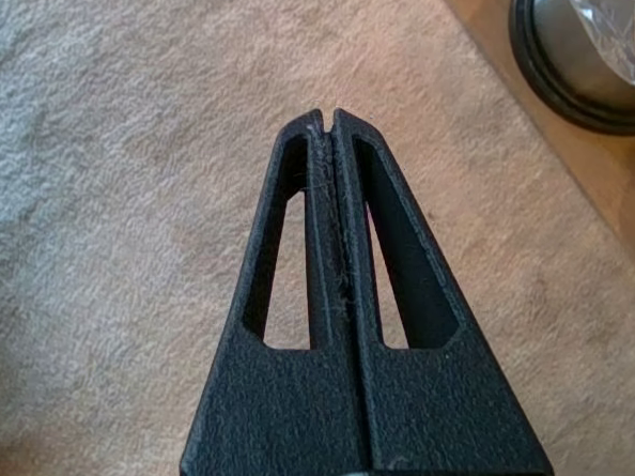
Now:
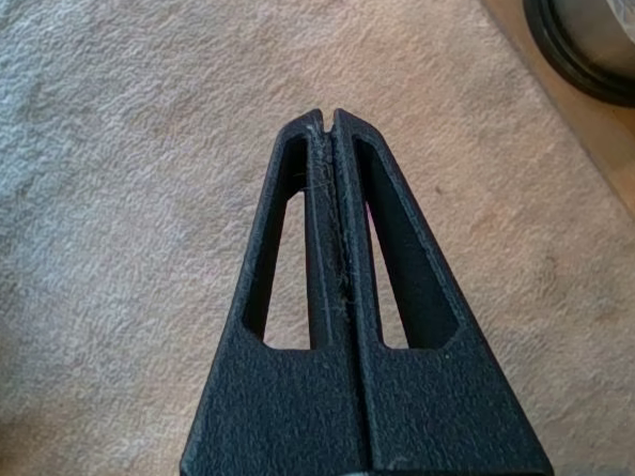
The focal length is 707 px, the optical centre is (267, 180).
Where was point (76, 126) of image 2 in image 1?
[79, 154]
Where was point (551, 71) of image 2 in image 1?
[537, 100]
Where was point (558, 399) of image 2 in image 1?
[552, 421]
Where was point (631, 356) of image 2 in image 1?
[622, 378]
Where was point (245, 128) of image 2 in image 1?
[243, 156]
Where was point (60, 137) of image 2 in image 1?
[63, 164]
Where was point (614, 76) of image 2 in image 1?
[598, 105]
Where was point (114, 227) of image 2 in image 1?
[115, 251]
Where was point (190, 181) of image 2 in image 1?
[189, 207]
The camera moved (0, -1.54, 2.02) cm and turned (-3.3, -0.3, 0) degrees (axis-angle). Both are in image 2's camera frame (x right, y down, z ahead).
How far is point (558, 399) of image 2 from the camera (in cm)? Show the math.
Match in image 1: (552, 421)
Lens distortion: small
Without the rotation = (552, 421) rotated by (3.3, 0.3, 0) degrees = (551, 377)
Parallax in y = 377 - 399 = -22 px
Pixels from centre = 377 - 180 = 197 px
Depth = (focal length * move down - pixels from centre * move ahead) / parallax = (707 * (-1.54) - 197 * 2.02) / (-22) = (-1088.78 - 397.94) / (-22) = -1486.72 / (-22) = 67.6 cm
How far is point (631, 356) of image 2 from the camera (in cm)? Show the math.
Match in image 1: (622, 378)
Lens distortion: small
Without the rotation = (622, 378) rotated by (3.3, 0.3, 0) degrees = (622, 335)
Parallax in y = 335 - 356 = -21 px
Pixels from centre = 335 - 180 = 155 px
Depth = (focal length * move down - pixels from centre * move ahead) / parallax = (707 * (-1.54) - 155 * 2.02) / (-21) = (-1088.78 - 313.1) / (-21) = -1401.88 / (-21) = 66.8 cm
